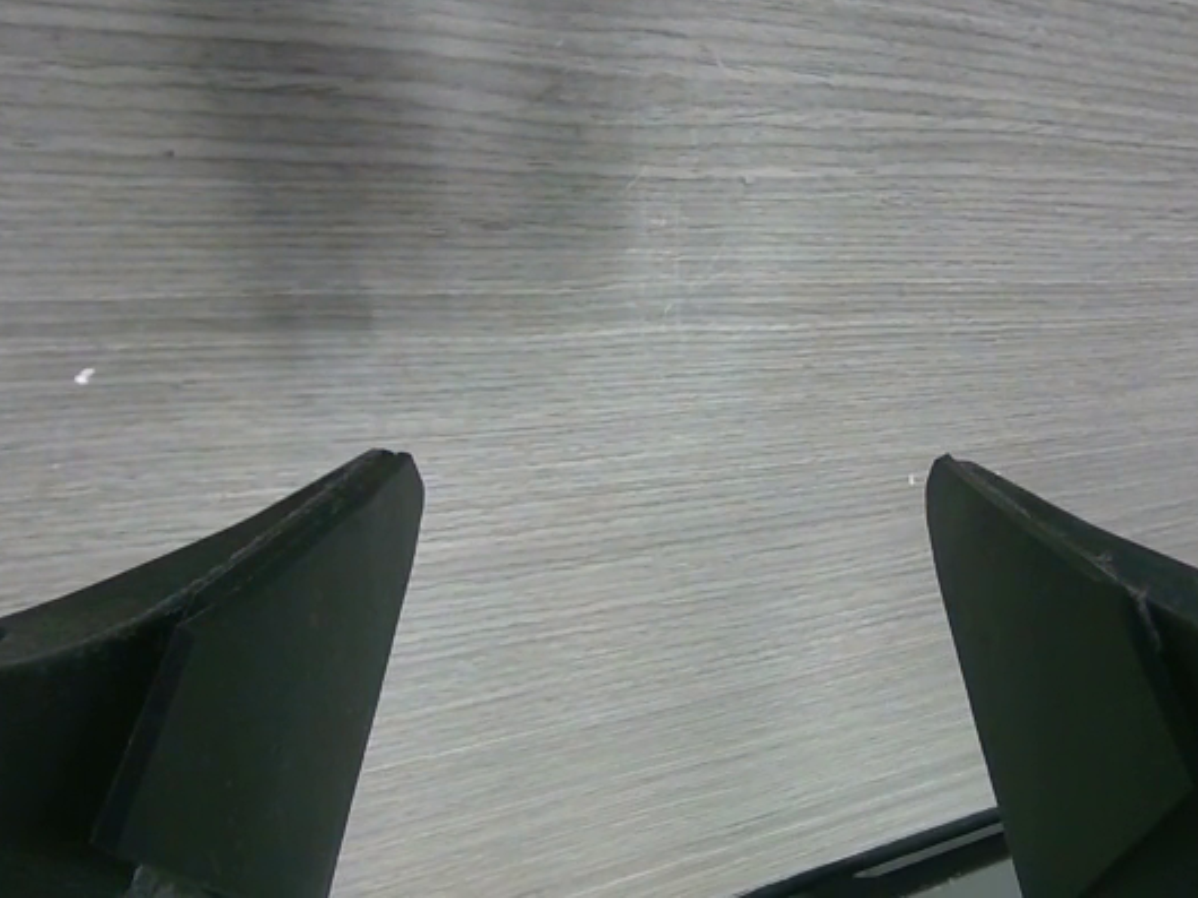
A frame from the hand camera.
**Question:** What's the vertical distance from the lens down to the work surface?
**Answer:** It's 168 millimeters up.

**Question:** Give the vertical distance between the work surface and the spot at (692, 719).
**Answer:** It's 0 millimeters up.

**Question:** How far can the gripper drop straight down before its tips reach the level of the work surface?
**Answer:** The tips are 54 millimeters up.

